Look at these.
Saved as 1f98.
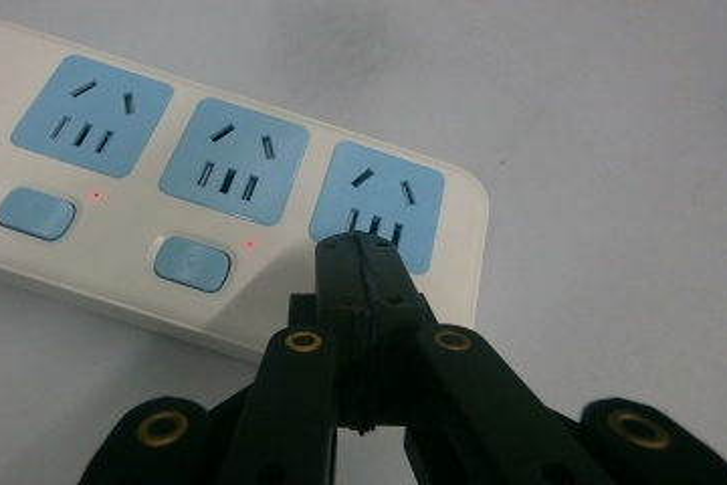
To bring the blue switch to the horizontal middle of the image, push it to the right.
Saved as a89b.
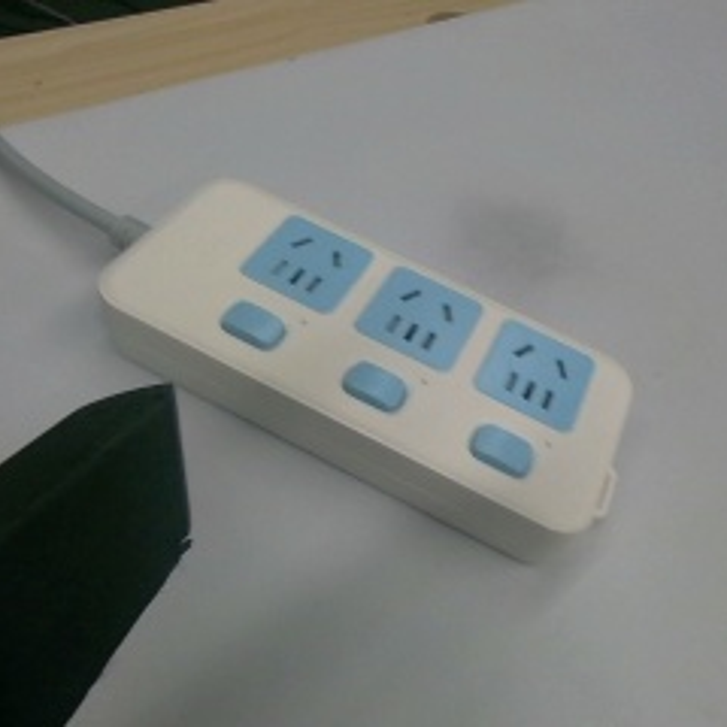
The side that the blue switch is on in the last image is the right.
